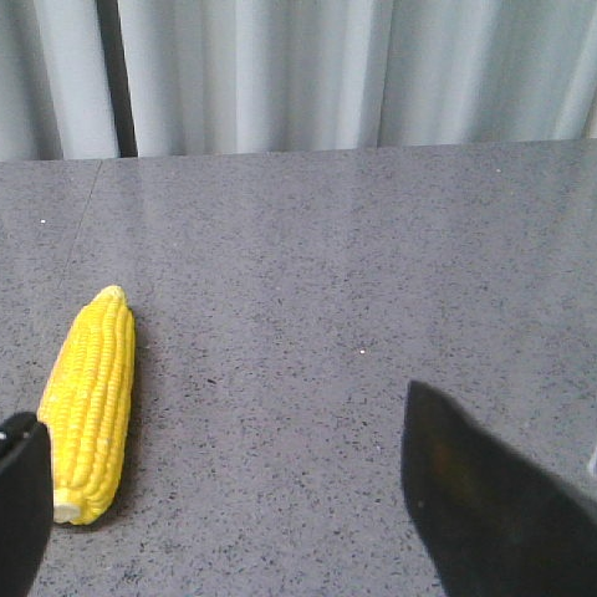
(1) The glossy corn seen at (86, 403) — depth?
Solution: About 0.329 metres.
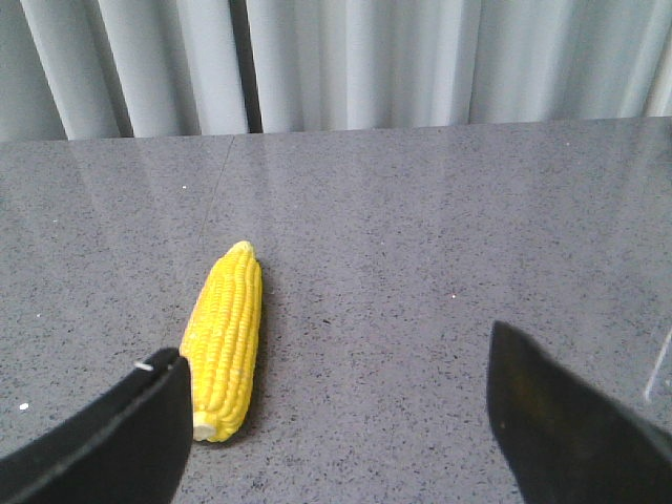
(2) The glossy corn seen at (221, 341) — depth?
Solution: About 0.328 metres.
